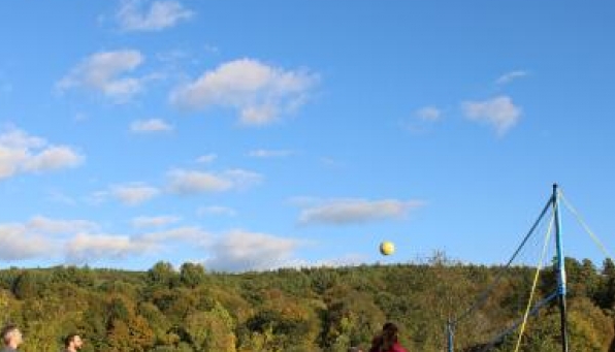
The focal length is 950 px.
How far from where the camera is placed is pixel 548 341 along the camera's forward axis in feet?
154

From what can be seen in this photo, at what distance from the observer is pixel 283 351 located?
219 feet

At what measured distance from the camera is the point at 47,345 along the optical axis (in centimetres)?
7001

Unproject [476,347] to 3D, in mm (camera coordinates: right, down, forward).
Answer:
(8427, 8573, 47381)

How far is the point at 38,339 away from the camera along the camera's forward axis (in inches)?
2787

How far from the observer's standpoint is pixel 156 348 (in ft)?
260

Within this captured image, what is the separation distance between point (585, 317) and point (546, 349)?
1244 inches

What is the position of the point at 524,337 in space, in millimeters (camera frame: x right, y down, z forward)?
(10650, 7908, 46576)

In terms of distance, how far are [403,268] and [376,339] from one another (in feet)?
149

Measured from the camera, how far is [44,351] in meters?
69.8

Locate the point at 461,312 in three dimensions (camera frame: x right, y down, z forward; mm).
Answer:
(8581, 7595, 52777)

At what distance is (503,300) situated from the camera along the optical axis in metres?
71.7

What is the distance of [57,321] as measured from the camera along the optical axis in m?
76.2

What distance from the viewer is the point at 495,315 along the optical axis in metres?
63.8
